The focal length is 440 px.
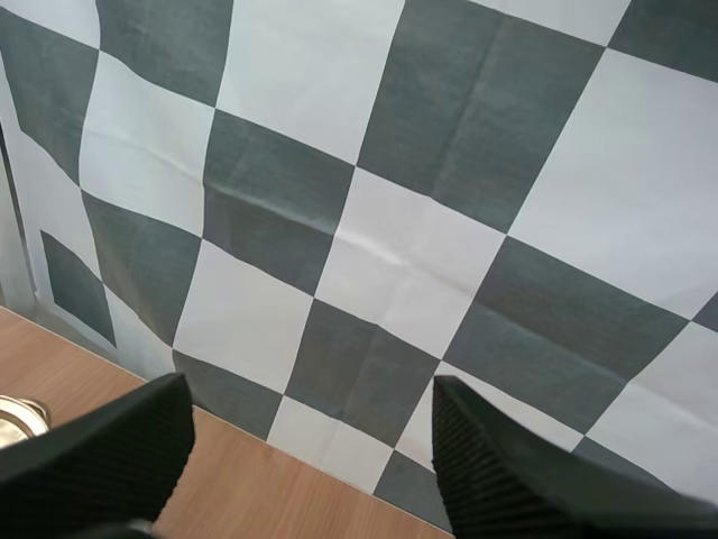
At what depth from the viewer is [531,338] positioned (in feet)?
1.363

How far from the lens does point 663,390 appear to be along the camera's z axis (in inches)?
14.97

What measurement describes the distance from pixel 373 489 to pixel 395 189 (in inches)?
15.52

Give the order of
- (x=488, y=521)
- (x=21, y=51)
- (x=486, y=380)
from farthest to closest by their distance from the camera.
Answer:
(x=21, y=51) → (x=486, y=380) → (x=488, y=521)

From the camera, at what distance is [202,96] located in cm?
43.6

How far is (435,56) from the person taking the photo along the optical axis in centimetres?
35.4

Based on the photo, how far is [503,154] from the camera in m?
0.363

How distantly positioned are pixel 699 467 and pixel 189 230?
1.875 feet

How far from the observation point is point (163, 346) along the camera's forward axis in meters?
0.586

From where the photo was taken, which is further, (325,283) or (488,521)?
(325,283)

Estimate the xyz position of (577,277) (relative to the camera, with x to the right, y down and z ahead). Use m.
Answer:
(0.186, 0.003, 0.373)

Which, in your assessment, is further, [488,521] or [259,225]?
[259,225]

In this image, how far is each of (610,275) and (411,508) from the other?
38.9 cm

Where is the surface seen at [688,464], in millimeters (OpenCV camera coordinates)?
(299, 174, 394)

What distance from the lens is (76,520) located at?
0.074 metres

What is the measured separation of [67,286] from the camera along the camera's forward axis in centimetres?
69.4

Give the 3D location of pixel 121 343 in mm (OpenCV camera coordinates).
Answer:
(-380, 109, 683)

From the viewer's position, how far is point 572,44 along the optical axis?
31.8 cm

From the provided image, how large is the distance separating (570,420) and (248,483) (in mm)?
381

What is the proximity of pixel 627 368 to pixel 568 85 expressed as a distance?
9.80 inches

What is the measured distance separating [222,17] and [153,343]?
1.389ft

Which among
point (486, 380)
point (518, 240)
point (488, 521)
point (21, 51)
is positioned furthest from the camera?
point (21, 51)
